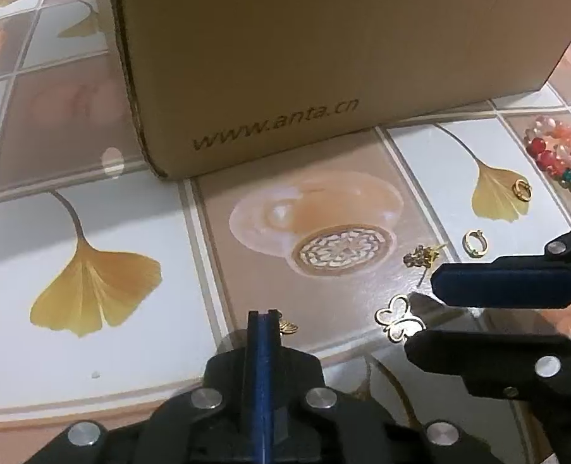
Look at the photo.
**Question:** Hey, which is nearer the camera, the spot at pixel (206, 294) or the spot at pixel (488, 378)?
**Answer:** The spot at pixel (488, 378) is nearer.

**Question:** Please give distance of the spot at pixel (370, 277) from the spot at pixel (507, 325). (Unit: centimeters)
**Answer:** That's roughly 6.6 cm.

**Question:** Along the viewing direction, how far away is the spot at pixel (370, 277)? (Unit: centimeters)
**Answer:** Estimated at 14.9 cm.

**Question:** Is the spot at pixel (507, 325) less than 10 cm out from the lens? True or false?
**Answer:** False.

**Question:** Tell me if the spot at pixel (259, 253) is beyond 20 cm from the camera. True or false?
**Answer:** False.

**Question:** How far does the spot at pixel (199, 333) lie from the point of view of this shot? (Unit: centimeters)
**Answer:** It's roughly 12.9 cm from the lens.

